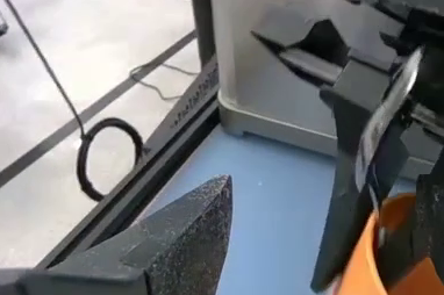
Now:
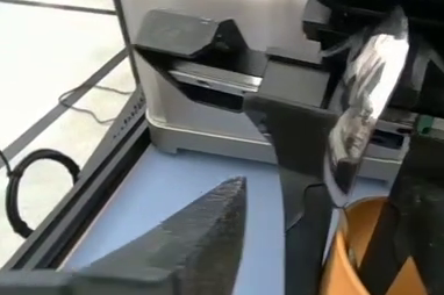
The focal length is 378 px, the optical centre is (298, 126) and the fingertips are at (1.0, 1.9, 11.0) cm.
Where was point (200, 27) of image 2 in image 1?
[300, 23]
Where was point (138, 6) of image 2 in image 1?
out of view
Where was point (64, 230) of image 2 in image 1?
[136, 196]
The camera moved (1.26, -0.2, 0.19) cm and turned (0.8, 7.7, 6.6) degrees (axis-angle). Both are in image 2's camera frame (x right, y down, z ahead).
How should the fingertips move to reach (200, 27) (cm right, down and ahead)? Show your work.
In image 1: (300, 23)
Lens distortion: small
Without the rotation = (300, 23) rotated by (-0.8, -7.7, -6.6) degrees = (237, 31)
Disparity in x = 237 - 200 = 37 px
Pixels from centre = 237 - 298 = -61 px
Depth = (focal length * move right - pixels from centre * move ahead) / disparity = (378 * 1.26 - (-61) * 0.19) / 37 = (476.28 - (-11.59)) / 37 = 487.87 / 37 = 13.2 cm
Right of the camera = (x - centre x) * depth / focal length = (200 - 298) * 13.2 / 378 = -3.4 cm
Down from the camera = (y - centre y) * depth / focal length = (27 - 126) * 13.2 / 378 = -3.5 cm
Offset = (right, down, depth) - fingertips = (-3.4, -3.5, 13.2) - (1.0, 1.9, 11.0) = (-4.4, -5.4, 2.2) cm
Between the fingers? no
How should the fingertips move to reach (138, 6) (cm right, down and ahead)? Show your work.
In image 1: out of view, so can't triangulate
Estimated depth ≈ 25.5 cm
Right of the camera = (x - centre x) * depth / focal length = (138 - 298) * 25.5 / 378 = -10.8 cm
Down from the camera = (y - centre y) * depth / focal length = (6 - 126) * 25.5 / 378 = -8.1 cm
Offset = (right, down, depth) - fingertips = (-10.8, -8.1, 25.5) - (1.0, 1.9, 11.0) = (-11.8, -10.0, 14.5) cm
Between the fingers? no
